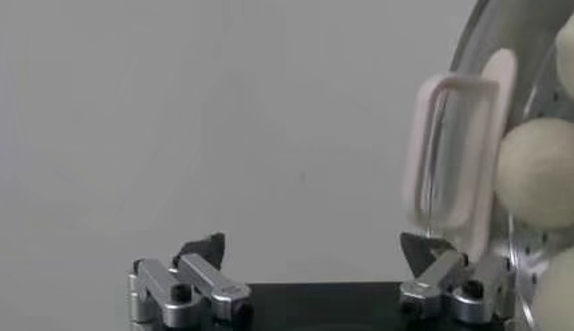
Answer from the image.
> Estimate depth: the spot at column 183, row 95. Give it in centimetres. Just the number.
57.1
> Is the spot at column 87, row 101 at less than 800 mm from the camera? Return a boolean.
True
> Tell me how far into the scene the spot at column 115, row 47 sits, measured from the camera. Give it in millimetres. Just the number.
559
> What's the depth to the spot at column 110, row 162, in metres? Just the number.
0.583
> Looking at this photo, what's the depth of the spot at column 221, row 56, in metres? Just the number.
0.564
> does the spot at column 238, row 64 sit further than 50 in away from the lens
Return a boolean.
False
